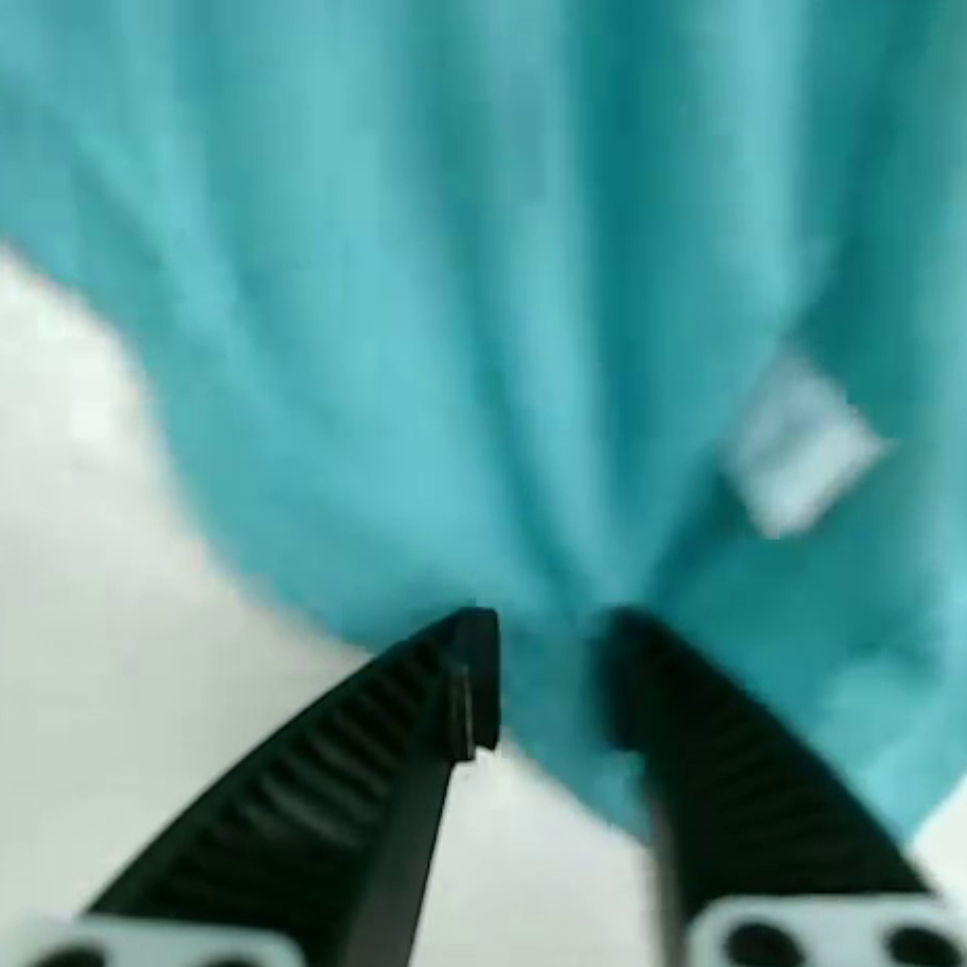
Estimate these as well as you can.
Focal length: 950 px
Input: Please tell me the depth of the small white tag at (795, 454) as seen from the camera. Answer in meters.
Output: About 0.126 meters
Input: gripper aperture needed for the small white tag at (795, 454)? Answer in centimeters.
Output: About 1.9 centimeters
